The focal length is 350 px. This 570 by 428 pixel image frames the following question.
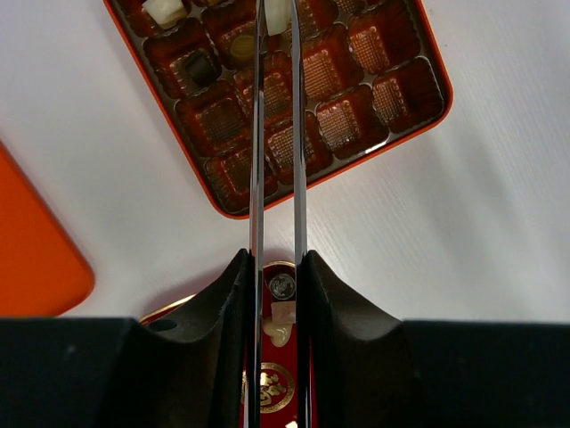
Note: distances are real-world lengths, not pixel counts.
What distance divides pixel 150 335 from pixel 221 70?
24.8 centimetres

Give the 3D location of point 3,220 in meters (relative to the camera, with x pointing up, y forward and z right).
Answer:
(-0.004, 0.287, -0.235)

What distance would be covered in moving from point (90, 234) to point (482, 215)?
0.34m

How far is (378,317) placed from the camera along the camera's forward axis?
0.261ft

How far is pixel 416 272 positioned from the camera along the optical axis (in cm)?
32.0

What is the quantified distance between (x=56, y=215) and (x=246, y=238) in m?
0.16

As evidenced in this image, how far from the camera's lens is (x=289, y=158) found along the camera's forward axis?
28.7 centimetres

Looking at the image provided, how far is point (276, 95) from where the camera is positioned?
27.7 cm

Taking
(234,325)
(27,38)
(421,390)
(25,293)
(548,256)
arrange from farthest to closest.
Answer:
(548,256) > (25,293) > (27,38) > (234,325) > (421,390)

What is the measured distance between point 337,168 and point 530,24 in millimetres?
209

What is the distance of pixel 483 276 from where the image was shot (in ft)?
1.07

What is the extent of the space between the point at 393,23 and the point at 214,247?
0.22 meters

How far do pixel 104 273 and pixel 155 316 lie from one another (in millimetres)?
58

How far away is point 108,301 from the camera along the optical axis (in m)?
0.31

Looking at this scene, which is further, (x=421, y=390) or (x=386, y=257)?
(x=386, y=257)

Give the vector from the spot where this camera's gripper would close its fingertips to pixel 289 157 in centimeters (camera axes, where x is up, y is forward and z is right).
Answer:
(6.6, 13.8, 0.7)

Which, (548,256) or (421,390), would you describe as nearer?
(421,390)

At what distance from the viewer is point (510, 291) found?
1.081ft

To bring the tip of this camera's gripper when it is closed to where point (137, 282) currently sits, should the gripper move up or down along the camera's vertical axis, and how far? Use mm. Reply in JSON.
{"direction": "down", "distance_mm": 40}

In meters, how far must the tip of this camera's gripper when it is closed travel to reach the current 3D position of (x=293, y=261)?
0.16

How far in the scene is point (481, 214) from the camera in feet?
1.02

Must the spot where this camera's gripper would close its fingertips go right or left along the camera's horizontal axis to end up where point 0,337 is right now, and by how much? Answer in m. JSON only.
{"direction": "left", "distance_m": 0.024}

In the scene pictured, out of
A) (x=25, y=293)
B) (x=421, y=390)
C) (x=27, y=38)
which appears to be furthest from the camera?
(x=25, y=293)

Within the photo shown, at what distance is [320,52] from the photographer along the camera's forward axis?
27.0 centimetres

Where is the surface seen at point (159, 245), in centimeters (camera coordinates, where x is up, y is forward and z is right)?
(-2.6, 30.1, -10.9)

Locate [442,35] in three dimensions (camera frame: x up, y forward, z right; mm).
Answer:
(146, 281, 127)
